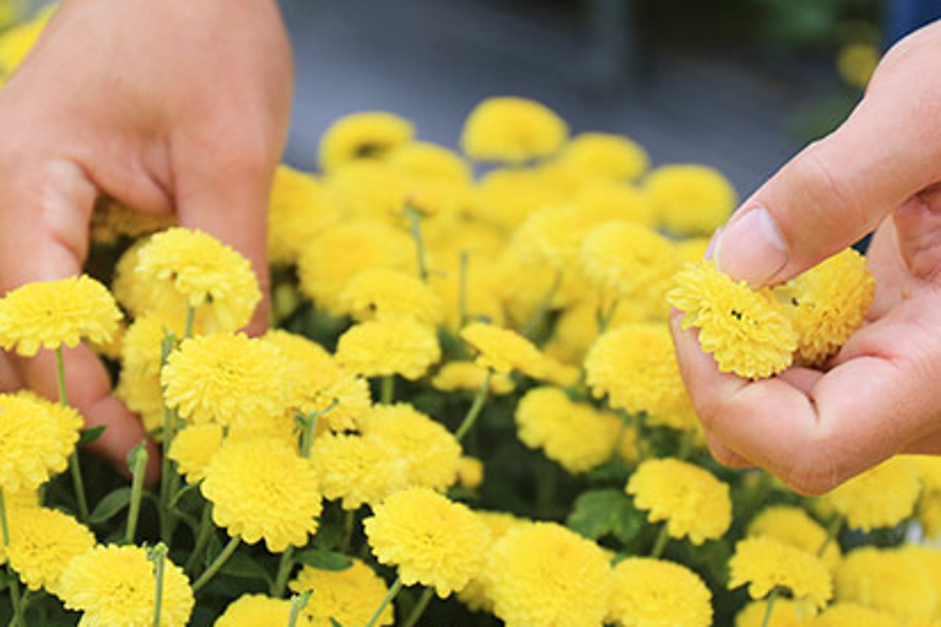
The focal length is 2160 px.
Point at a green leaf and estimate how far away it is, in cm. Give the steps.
Position in the image: (605, 514)
Edges: (571, 512), (644, 521)
Span in the image = √((644 − 571)² + (521 − 512)²) = 74 px
Actual span ≈ 2.0 cm
Distance = focal length × actual span ÷ span in the image = 2160 × 2.0 ÷ 74 = 58.4 cm
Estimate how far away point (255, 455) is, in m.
0.52
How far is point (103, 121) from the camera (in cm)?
61.8
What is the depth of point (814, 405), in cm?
52.5
